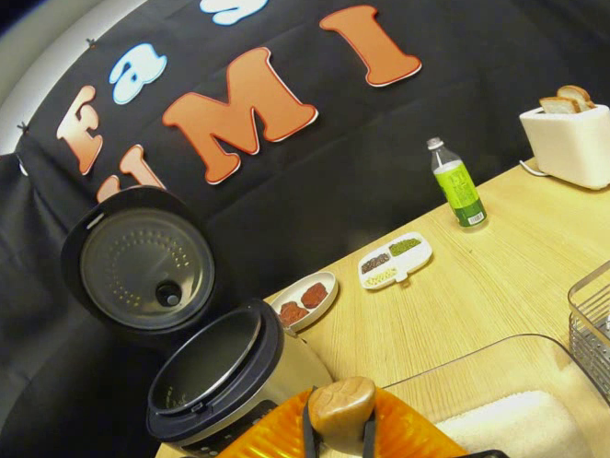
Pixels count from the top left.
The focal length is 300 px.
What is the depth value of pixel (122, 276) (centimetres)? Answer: About 36.1 centimetres.
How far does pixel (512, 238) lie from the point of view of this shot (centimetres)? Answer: It's roughly 37.4 centimetres from the lens.
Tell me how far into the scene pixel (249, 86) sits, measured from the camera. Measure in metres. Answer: Its depth is about 0.647 metres.
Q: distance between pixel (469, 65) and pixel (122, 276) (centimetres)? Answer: Best guess: 86.6 centimetres.
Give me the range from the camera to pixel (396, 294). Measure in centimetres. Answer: That's 45.1 centimetres.
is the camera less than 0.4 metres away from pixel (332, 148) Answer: no
